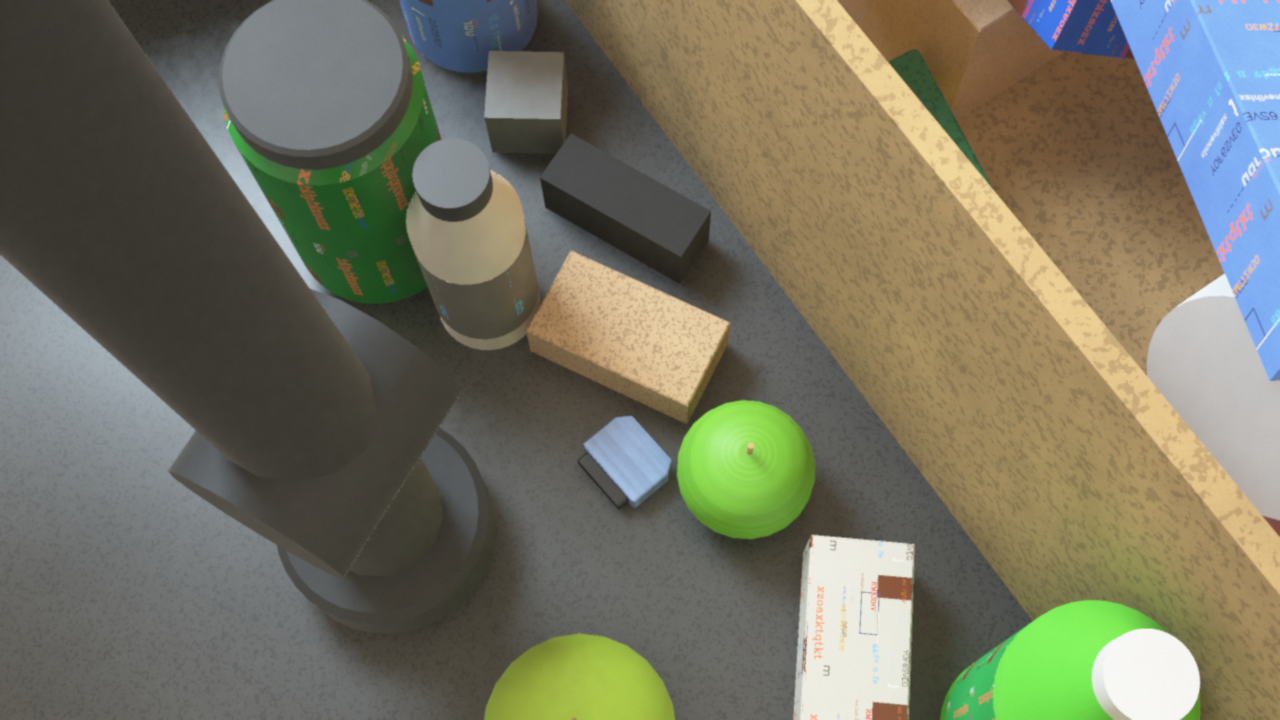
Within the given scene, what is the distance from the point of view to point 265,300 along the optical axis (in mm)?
398

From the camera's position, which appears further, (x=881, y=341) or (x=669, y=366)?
(x=669, y=366)

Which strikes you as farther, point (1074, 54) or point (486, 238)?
point (1074, 54)

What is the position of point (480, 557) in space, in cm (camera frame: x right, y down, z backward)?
(-6.9, 8.5, -64.6)

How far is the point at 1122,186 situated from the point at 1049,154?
0.038 metres

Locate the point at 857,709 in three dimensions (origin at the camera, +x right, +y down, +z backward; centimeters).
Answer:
(8.9, 14.2, -61.1)

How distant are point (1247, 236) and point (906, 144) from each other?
0.366 ft

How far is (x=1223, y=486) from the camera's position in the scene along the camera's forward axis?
45.4 cm

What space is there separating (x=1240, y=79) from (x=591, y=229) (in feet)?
1.051

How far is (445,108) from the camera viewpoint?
0.748 metres

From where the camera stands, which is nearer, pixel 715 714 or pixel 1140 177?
pixel 715 714

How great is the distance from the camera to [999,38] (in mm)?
674

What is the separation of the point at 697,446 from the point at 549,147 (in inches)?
7.16

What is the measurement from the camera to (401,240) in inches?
25.73

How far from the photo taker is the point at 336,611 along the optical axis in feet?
2.077

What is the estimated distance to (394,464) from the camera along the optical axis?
0.512m

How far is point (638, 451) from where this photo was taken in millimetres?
676
